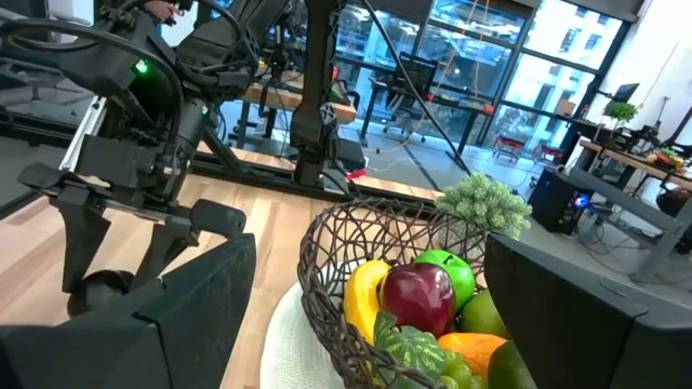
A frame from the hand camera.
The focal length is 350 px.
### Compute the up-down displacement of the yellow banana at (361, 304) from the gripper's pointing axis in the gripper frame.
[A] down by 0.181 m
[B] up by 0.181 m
A

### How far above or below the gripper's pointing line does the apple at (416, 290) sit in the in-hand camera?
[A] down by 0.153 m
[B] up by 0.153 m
A

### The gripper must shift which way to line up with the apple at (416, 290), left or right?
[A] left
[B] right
B

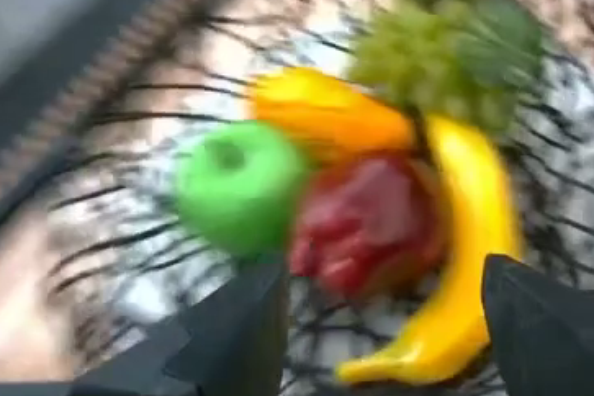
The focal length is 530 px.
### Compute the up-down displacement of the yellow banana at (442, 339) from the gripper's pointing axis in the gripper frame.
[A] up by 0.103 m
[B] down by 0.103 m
B

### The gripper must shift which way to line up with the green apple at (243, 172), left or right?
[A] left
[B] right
A

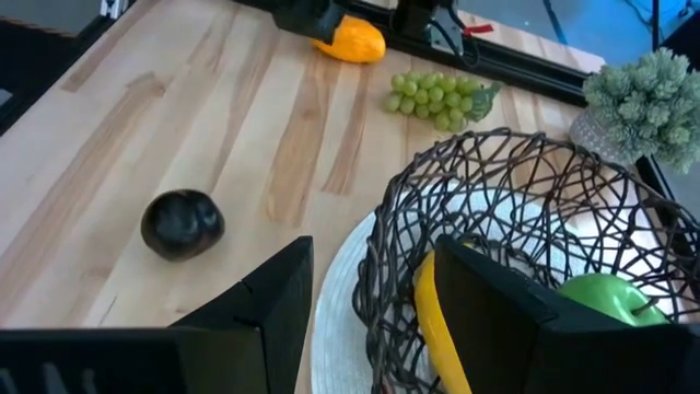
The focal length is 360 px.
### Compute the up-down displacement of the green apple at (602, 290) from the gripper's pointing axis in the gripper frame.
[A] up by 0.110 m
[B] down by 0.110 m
B

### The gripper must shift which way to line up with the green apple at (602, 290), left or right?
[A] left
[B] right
B

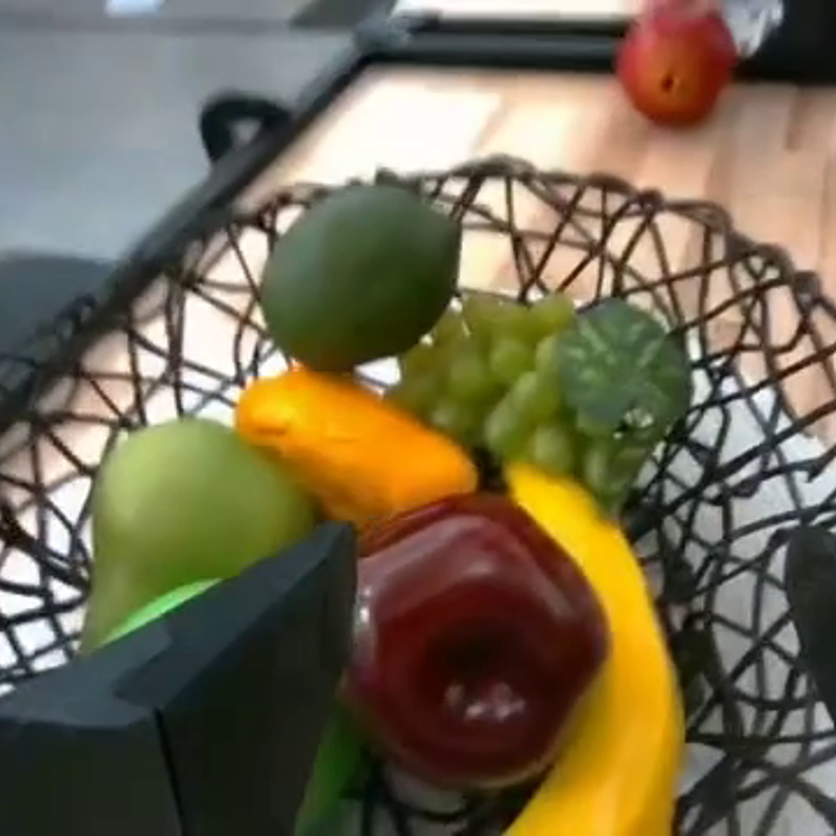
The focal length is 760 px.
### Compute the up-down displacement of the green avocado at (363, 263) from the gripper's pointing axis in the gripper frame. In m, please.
Up by 0.016 m.

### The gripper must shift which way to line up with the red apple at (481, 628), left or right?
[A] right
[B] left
B

